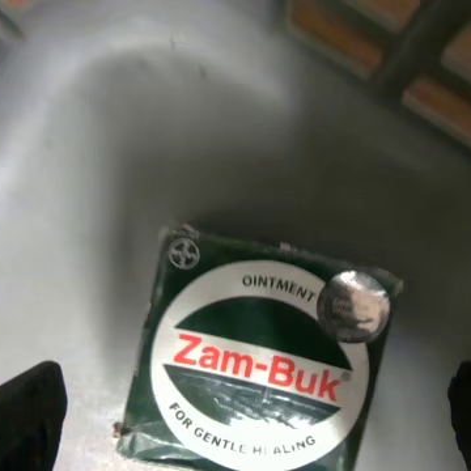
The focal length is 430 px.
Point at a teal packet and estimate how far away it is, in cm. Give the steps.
Position in the image: (266, 332)
Opposite edges: (143, 336), (372, 389)
Size in pixels = sqrt((372 - 143)**2 + (389 - 336)**2) = 235 px
Real size ~ 6.0 cm
Depth = focal length * real size / size in pixels = 430 * 6.0 / 235 = 11.0 cm
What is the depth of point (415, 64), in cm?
9.9
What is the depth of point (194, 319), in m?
0.11
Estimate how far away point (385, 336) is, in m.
0.11
